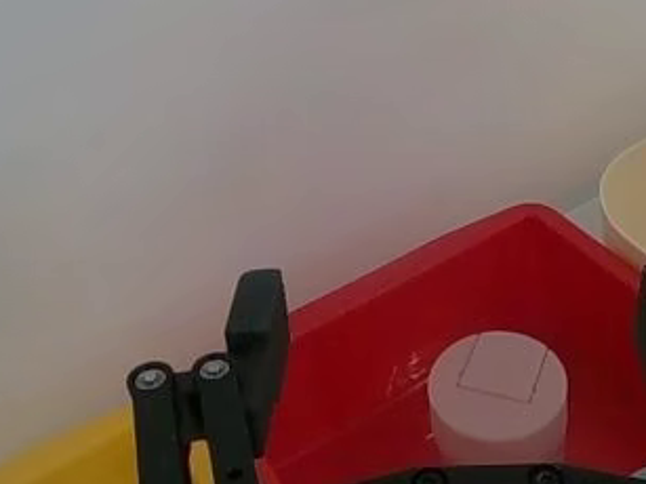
Relative to the camera, point column 367, row 327 sits at a depth of 36 centimeters.
Along the camera's viewing axis, point column 93, row 106 is 32 centimeters out.
Relative to the camera, point column 186, row 230 sits at a depth of 36 centimeters.
